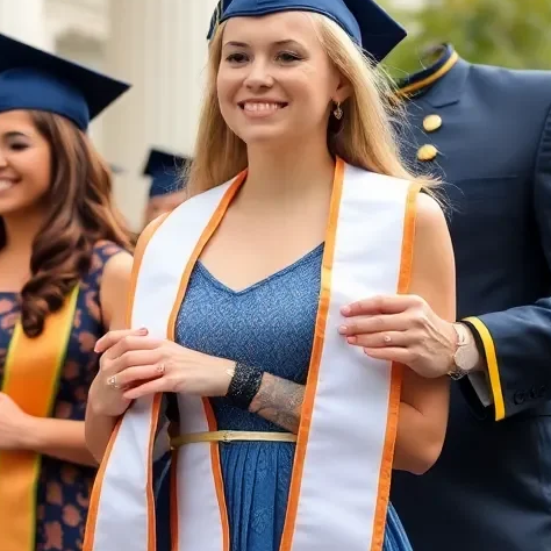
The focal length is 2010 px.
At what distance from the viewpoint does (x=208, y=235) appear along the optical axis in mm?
3627

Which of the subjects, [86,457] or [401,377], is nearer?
[401,377]

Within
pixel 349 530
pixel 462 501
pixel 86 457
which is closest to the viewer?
pixel 349 530

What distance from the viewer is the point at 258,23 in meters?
3.50

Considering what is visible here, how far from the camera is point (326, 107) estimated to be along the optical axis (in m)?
3.55

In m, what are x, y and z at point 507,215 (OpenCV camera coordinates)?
(0.47, -0.12, 4.12)

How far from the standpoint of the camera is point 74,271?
5.02 m

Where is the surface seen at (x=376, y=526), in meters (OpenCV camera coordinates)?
(0.17, 0.42, 3.41)

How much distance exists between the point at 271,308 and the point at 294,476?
29 centimetres

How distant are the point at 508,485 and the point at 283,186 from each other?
0.84 meters

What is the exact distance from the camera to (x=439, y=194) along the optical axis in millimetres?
4149

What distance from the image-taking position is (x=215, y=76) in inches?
142

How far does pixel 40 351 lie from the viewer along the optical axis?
16.2 feet

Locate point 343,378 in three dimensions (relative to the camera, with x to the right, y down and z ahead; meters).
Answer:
(0.11, 0.17, 3.38)

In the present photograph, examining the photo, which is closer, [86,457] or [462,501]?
[462,501]

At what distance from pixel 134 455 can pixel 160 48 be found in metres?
19.2

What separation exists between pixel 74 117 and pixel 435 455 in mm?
2055

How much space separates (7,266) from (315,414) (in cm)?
198

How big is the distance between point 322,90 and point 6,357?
5.61ft

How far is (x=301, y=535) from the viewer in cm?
338

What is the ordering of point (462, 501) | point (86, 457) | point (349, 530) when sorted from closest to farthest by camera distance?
point (349, 530) < point (462, 501) < point (86, 457)

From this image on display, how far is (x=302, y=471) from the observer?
11.1 feet
